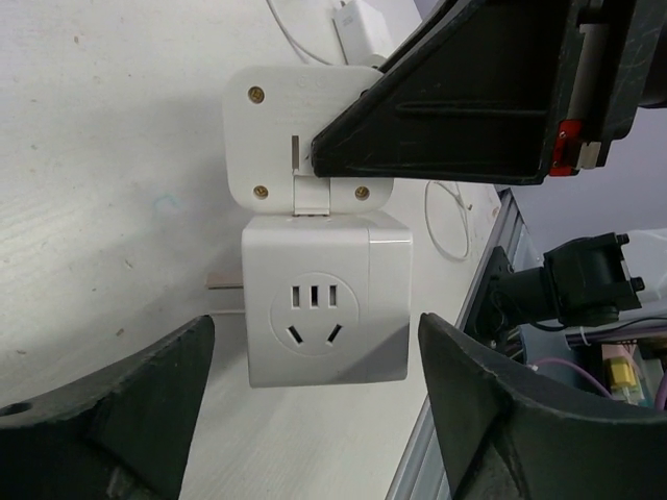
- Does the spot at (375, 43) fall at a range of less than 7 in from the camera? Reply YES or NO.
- NO.
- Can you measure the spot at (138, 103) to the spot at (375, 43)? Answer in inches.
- 9.7 in.
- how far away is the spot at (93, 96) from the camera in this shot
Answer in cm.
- 18.2 cm.
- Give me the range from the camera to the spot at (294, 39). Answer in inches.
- 12.7 in.
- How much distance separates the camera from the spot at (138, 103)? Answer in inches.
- 7.8 in.
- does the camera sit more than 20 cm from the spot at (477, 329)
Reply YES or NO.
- YES.
